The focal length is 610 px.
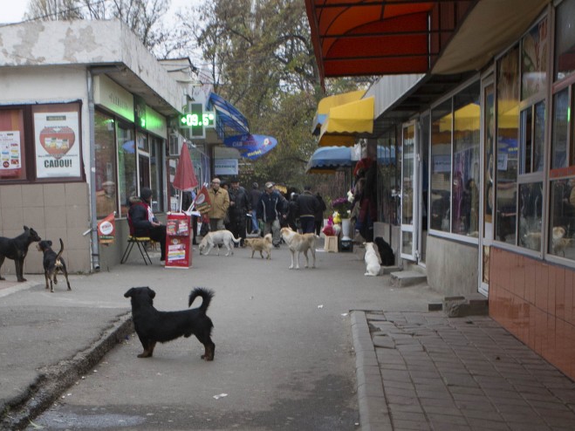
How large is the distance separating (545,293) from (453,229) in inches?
155

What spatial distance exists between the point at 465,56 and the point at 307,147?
28.7 meters

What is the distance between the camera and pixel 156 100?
15.5m

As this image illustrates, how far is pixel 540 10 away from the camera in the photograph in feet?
17.7

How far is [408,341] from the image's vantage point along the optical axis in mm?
5999

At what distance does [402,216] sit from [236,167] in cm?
2056

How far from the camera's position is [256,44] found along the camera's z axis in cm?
2772

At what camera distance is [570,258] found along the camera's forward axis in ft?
15.5

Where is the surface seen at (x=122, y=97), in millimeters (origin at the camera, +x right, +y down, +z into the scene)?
(-3608, -2587, 13245)

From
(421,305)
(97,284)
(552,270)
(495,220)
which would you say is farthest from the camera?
(97,284)

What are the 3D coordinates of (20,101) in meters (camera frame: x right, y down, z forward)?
(-4.89, -2.09, 11.09)

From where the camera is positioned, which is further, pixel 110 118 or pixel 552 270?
pixel 110 118

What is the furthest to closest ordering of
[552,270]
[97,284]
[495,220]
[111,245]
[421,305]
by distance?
1. [111,245]
2. [97,284]
3. [421,305]
4. [495,220]
5. [552,270]

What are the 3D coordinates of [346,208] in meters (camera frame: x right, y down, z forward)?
(1.77, -0.20, 18.00)

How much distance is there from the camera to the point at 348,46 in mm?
7203

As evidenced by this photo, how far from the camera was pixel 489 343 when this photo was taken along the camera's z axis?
584cm

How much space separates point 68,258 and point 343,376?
7485 mm

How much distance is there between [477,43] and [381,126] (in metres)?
7.40

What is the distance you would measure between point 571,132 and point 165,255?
9.88 metres

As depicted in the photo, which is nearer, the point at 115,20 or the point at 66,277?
the point at 66,277

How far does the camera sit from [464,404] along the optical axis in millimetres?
4183

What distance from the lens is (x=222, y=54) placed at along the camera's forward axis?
29830 mm
